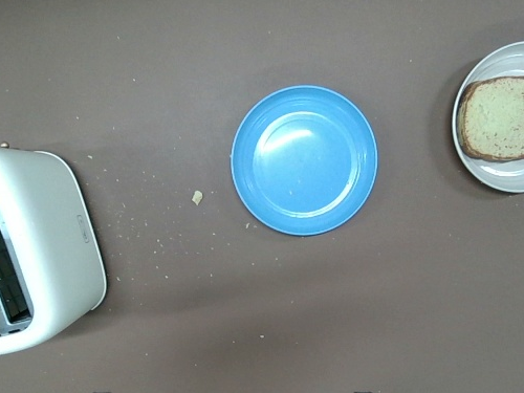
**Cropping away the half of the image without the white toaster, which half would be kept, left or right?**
Left

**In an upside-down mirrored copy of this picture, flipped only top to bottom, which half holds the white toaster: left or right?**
Left

